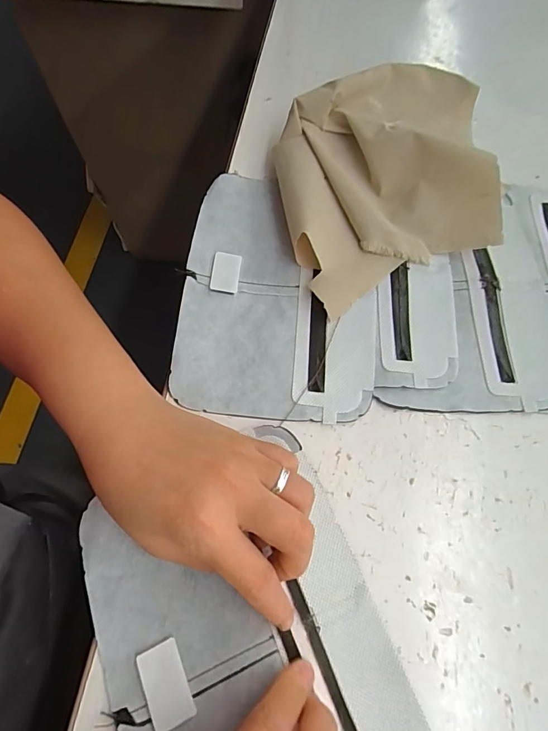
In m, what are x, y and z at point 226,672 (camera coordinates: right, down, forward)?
(-0.023, 0.148, 0.198)

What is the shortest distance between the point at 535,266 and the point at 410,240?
94 mm

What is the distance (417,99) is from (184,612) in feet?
1.27

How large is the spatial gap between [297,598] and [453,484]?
0.11 m

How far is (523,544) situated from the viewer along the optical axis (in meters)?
0.23

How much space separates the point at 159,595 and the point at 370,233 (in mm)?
260

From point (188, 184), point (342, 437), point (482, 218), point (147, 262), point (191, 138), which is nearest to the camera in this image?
point (342, 437)

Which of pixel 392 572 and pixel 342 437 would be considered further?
pixel 342 437

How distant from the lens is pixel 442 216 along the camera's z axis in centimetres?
29.9

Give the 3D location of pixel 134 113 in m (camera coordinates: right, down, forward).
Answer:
(-0.285, -0.515, 0.839)

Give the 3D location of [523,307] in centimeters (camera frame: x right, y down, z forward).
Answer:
(17.4, -4.0, 28.6)

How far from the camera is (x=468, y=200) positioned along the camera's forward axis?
0.968ft

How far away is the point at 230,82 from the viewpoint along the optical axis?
0.70 metres

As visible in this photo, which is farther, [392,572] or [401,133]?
[401,133]

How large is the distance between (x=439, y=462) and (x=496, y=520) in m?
0.04

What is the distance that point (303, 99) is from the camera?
306 millimetres

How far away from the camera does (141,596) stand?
0.21m

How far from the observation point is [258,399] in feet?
0.84

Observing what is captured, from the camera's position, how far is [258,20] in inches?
21.96

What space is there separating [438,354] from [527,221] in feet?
0.49

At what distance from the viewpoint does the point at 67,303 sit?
0.24 m

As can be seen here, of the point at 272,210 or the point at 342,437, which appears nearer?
the point at 342,437

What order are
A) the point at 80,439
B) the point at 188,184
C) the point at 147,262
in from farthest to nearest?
the point at 147,262 > the point at 188,184 > the point at 80,439
